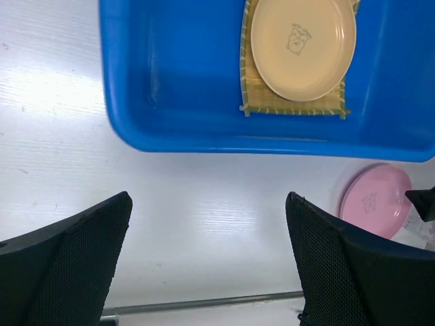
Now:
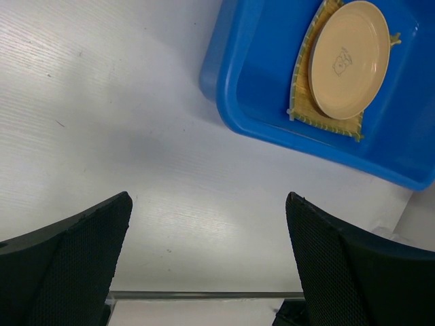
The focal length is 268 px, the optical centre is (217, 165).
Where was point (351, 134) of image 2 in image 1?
[333, 113]
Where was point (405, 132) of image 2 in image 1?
[402, 95]
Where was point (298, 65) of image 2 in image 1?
[242, 58]
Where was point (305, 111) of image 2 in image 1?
[266, 101]
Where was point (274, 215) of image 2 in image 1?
[266, 214]
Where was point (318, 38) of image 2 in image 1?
[253, 24]
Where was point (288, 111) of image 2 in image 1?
[241, 108]
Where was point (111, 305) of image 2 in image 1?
[116, 321]
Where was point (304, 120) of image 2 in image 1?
[267, 111]
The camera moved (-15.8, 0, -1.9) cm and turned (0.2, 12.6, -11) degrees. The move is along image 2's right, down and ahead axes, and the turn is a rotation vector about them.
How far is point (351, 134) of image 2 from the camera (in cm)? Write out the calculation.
Match in image 1: (333, 113)
Lens distortion: small
With the camera's turn undone = (333, 113) rotated by (-0.2, -12.6, 11) degrees = (275, 134)
Shift in x = 275 - 351 = -76 px
Pixels from centre = 275 - 217 = 58 px
Depth = (focal length * move right - pixels from centre * move ahead) / shift = (268 * (-15.8) - 58 * (-1.9)) / (-76) = (-4234.4 - (-110.2)) / (-76) = -4124.2 / (-76) = 54.3 cm
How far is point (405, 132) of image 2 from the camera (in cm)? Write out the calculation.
Match in image 1: (402, 95)
Lens distortion: small
With the camera's turn undone = (402, 95) rotated by (-0.2, -12.6, 11) degrees = (334, 131)
Shift in x = 334 - 405 = -71 px
Pixels from centre = 334 - 217 = 117 px
Depth = (focal length * move right - pixels from centre * move ahead) / shift = (268 * (-15.8) - 117 * (-1.9)) / (-71) = (-4234.4 - (-222.3)) / (-71) = -4012.1 / (-71) = 56.5 cm
